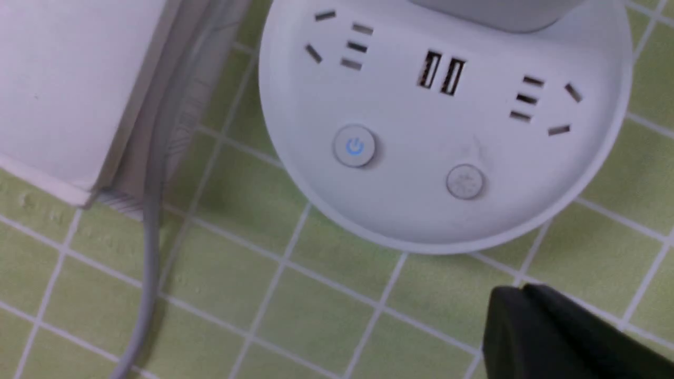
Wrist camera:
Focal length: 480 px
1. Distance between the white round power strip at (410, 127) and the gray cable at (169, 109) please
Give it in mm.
103 mm
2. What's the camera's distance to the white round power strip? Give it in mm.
173 mm
